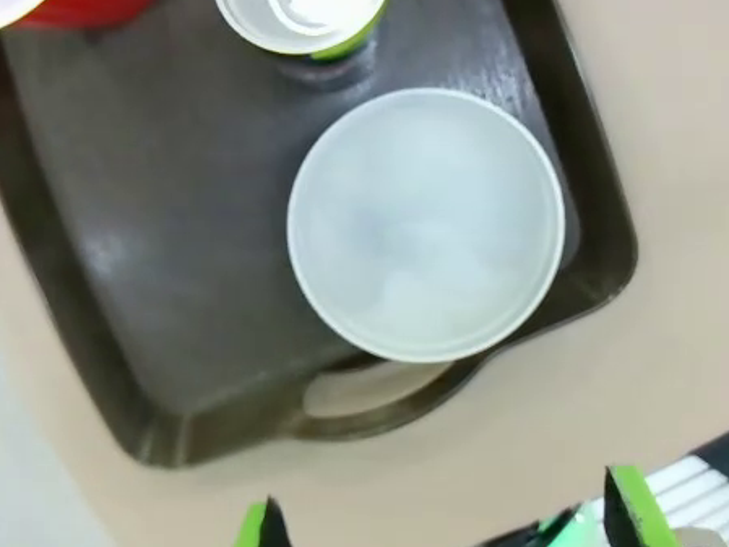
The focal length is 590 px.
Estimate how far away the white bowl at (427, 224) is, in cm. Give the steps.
Physical span ≈ 11.1 cm
Edges: (426, 90), (426, 362)
Span in the image = 362 − 90 = 272 px
Distance from the camera = focal length × physical span ÷ span in the image = 590 × 11.1 ÷ 272 = 24.1 cm
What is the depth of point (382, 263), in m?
0.257
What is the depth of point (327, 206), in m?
0.239
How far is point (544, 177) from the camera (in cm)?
23.0
